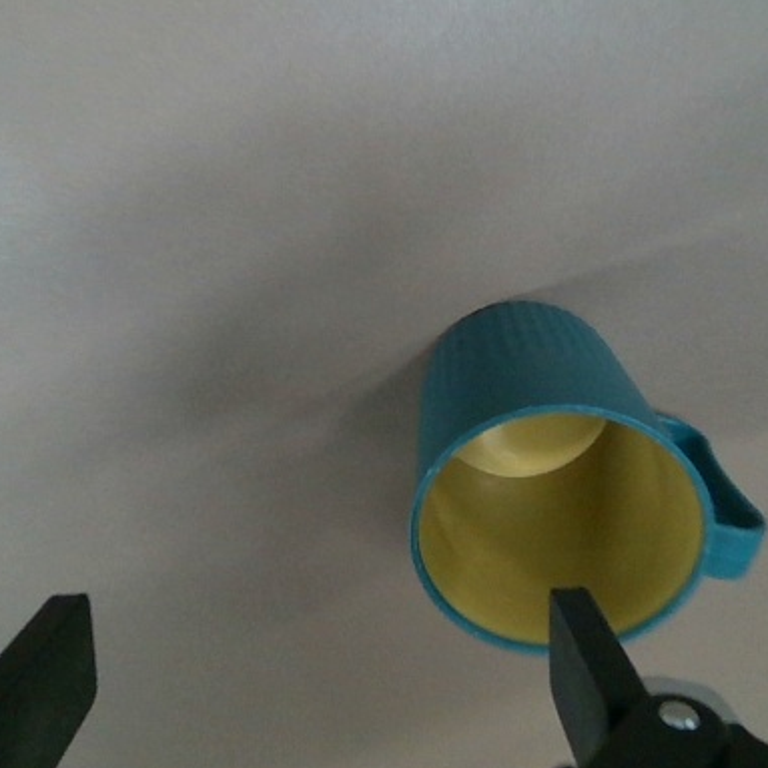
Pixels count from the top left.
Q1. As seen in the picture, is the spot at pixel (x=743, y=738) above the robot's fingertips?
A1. no

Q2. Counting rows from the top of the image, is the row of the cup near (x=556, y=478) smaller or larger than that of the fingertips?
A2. smaller

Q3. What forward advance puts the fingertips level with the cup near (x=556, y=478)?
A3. 0.145m

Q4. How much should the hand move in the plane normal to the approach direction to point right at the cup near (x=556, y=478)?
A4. right: 0.085m, down: 0.021m

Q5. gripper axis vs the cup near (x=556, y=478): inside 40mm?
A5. no

